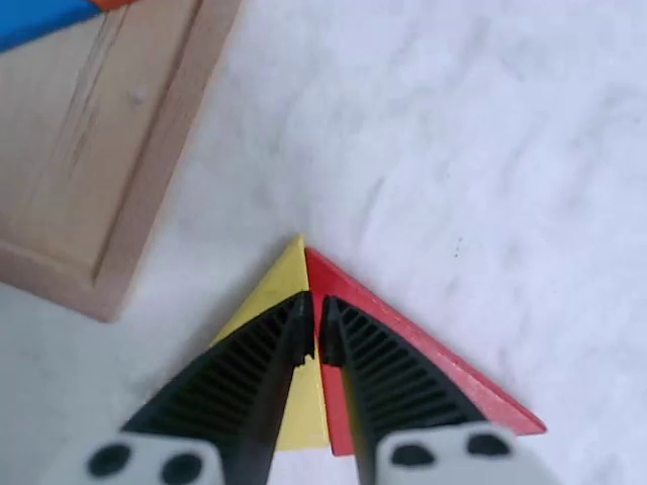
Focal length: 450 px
Estimate the camera's range to the tray floor near (71, 152). Answer in mm. Roughly is fine. Approximately 132 mm
Nearer to camera: the spot at (588, 347), or the spot at (480, 464)? The spot at (480, 464)
please estimate depth for the spot at (437, 209)
Answer in mm. Roughly is fine. Approximately 138 mm
280 mm: is the spot at (623, 27) farther than that from the camera? No
